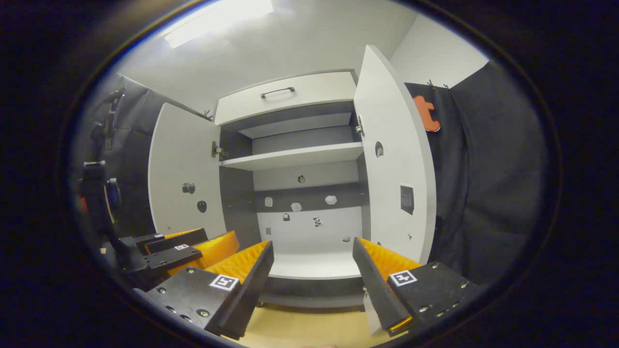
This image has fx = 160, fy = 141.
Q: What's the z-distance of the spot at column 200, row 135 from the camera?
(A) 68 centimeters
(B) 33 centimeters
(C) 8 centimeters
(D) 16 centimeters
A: B
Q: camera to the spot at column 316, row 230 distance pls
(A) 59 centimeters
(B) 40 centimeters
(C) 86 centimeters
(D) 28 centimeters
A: A
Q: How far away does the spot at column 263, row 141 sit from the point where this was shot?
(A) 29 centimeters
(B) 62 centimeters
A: B
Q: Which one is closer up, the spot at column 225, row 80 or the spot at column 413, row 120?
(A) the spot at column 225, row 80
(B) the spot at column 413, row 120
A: B
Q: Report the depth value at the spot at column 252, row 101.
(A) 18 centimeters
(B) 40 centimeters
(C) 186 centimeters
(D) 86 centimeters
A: B
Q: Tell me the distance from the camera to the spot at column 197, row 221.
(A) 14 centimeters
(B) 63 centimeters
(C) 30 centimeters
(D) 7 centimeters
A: C
